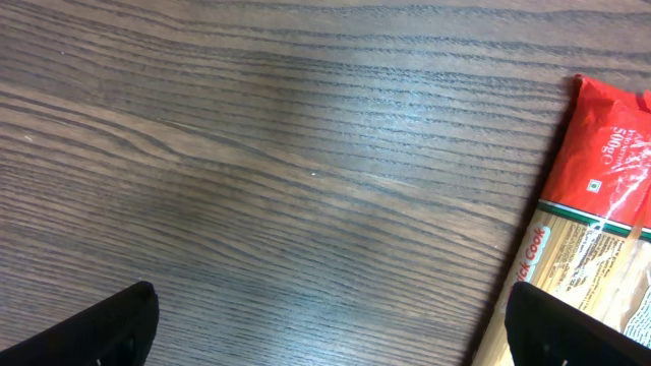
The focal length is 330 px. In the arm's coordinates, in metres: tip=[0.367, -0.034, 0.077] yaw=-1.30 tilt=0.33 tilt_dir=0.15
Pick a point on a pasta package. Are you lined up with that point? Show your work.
Pasta package: pixel (584, 253)
Spot straight below the gripper: (319, 225)
Gap right in the picture ≈ 0.135 m
Gap up in the picture ≈ -0.008 m
Picture right, in the arm's axes = (cos(yaw), sin(yaw)) = (cos(-1.30), sin(-1.30)) = (0.267, -0.964)
Picture up, in the arm's axes = (-sin(yaw), cos(yaw)) = (0.964, 0.267)
Move = gap right * picture right + gap up * picture up = 0.135 * (0.267, -0.964) + (-0.008) * (0.964, 0.267) = (0.028, -0.132) m
New position = tip + move = (0.367, -0.034) + (0.028, -0.132) = (0.395, -0.166) m
Length of the move = sqrt(0.028^2 + (-0.132)^2) = 0.135 m
Lined up (within 0.02 m)? 0.135 >= 0.02, so no
